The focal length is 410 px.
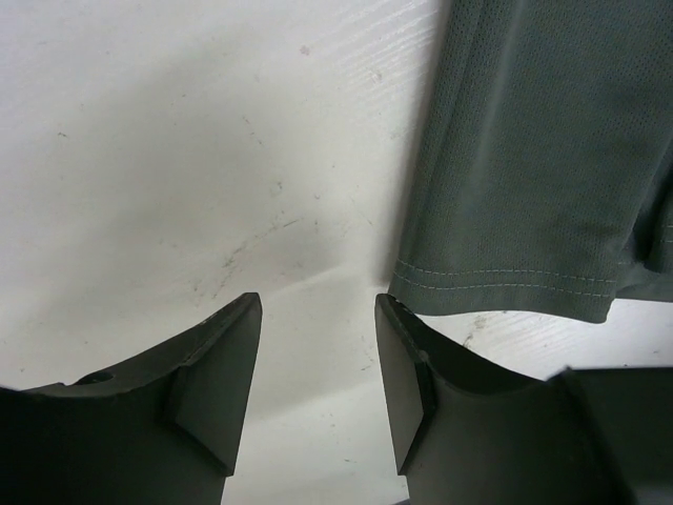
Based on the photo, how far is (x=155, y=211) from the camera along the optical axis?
0.508 feet

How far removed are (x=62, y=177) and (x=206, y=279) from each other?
64mm

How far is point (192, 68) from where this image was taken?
13.2cm

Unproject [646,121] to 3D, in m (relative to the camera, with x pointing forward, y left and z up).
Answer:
(0.149, -0.116, 0.050)

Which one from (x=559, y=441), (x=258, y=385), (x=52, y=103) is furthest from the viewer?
(x=258, y=385)

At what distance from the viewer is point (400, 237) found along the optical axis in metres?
0.172

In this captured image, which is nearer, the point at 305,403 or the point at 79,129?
the point at 79,129

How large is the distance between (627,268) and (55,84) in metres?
0.231

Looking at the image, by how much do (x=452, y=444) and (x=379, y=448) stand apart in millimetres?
203

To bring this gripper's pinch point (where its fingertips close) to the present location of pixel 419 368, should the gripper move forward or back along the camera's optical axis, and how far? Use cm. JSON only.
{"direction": "back", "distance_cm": 6.7}

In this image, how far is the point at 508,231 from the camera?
16.7 cm

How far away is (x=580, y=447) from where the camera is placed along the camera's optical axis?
0.115 ft

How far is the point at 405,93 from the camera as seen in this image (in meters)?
0.142

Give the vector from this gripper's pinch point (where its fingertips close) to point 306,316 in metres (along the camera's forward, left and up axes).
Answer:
(0.038, 0.005, -0.010)

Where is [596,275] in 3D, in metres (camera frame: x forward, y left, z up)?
(0.175, -0.116, -0.007)

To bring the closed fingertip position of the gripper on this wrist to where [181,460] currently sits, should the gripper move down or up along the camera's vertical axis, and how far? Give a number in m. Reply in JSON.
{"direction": "down", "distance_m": 0.022}

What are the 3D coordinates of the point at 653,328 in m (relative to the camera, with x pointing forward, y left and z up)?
(0.217, -0.174, -0.038)

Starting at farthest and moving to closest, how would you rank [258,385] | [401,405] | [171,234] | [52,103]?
[258,385]
[171,234]
[52,103]
[401,405]

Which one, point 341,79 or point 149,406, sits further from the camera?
point 341,79

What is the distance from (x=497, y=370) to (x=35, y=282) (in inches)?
6.87

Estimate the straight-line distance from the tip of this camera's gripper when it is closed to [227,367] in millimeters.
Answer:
47

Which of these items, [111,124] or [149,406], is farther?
[111,124]

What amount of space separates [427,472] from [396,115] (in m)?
0.115

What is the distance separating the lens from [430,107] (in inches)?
5.57

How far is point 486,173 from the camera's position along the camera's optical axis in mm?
154

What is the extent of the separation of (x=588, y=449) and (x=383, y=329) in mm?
103

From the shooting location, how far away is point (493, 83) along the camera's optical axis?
0.447 feet
